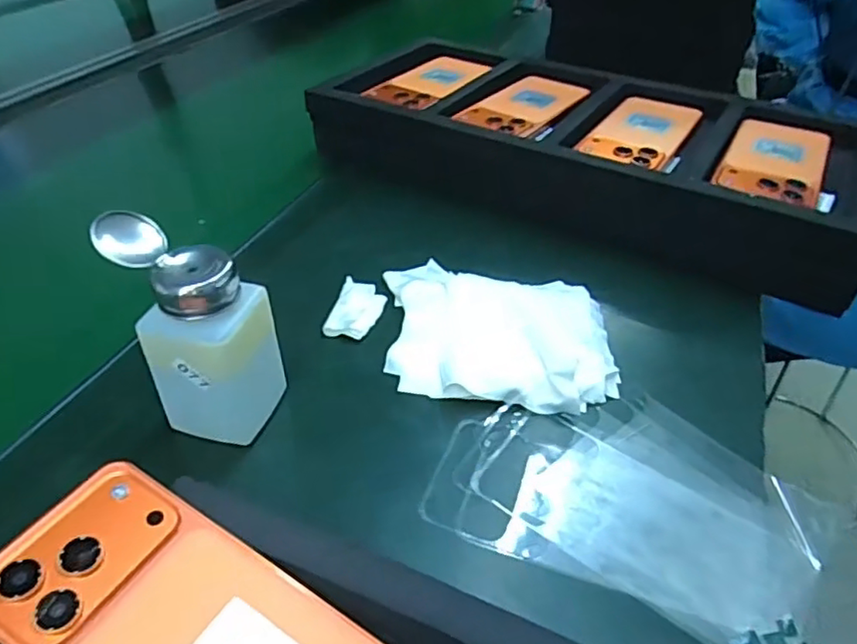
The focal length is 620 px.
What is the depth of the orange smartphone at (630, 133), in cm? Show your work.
Edges: (574, 149), (702, 114)
Actual size across the view ≈ 12.1 cm
Size in the image = √((702 - 574)² + (149 - 114)²) = 133 px
Depth = focal length · actual size / size in the image = 620 · 12.1 / 133 = 56.4 cm
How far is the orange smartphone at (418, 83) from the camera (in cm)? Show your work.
Edges: (361, 94), (491, 67)
Actual size across the view ≈ 13.9 cm
Size in the image = √((491 - 361)² + (94 - 67)²) = 133 px
Depth = focal length · actual size / size in the image = 620 · 13.9 / 133 = 64.8 cm
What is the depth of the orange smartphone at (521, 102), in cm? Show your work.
Edges: (452, 119), (589, 90)
Actual size across the view ≈ 13.8 cm
Size in the image = √((589 - 452)² + (119 - 90)²) = 140 px
Depth = focal length · actual size / size in the image = 620 · 13.8 / 140 = 61.1 cm
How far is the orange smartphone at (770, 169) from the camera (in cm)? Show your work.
Edges: (724, 154), (824, 175)
Actual size across the view ≈ 8.7 cm
Size in the image = √((824 - 724)² + (175 - 154)²) = 102 px
Depth = focal length · actual size / size in the image = 620 · 8.7 / 102 = 52.9 cm
